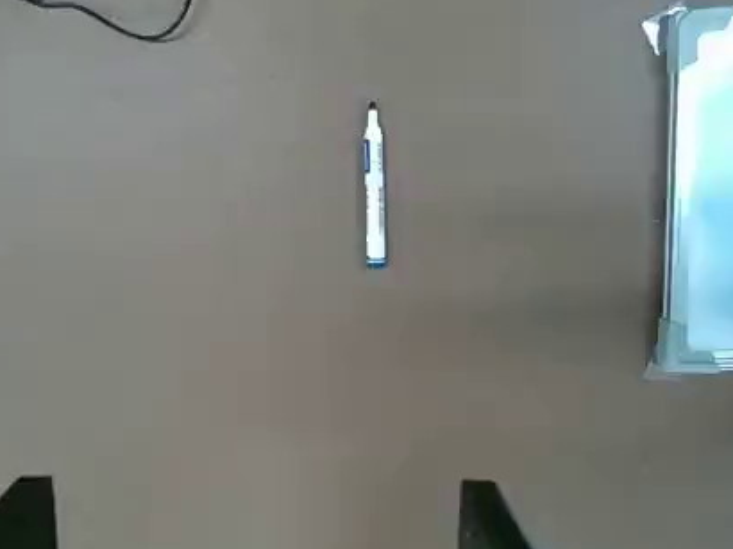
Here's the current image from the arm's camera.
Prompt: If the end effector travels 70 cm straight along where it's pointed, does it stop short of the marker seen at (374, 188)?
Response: nope

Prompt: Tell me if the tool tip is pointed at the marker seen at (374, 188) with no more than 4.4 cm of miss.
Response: nope

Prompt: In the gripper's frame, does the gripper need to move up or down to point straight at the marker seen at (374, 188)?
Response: up

